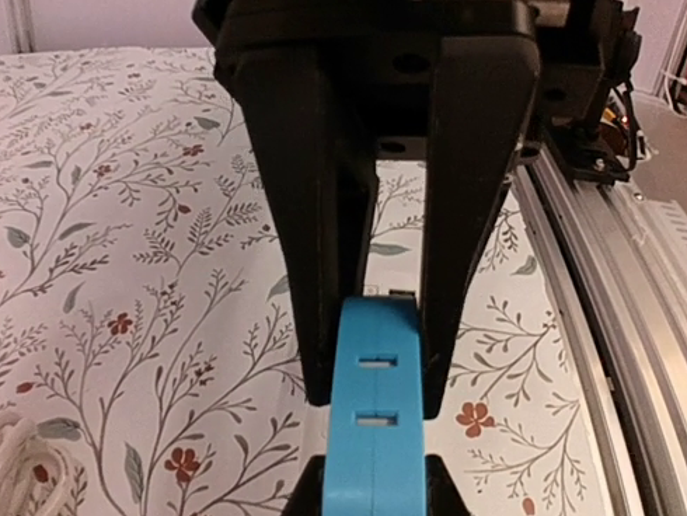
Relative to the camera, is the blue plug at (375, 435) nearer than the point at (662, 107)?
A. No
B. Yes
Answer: B
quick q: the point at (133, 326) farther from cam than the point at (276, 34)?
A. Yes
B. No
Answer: A
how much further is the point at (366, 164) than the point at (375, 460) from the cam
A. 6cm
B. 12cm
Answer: A
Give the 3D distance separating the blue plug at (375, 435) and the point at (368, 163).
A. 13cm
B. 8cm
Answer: B
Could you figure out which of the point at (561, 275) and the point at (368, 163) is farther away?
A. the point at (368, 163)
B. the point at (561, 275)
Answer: B
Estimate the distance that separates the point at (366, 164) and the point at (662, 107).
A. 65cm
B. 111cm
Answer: A
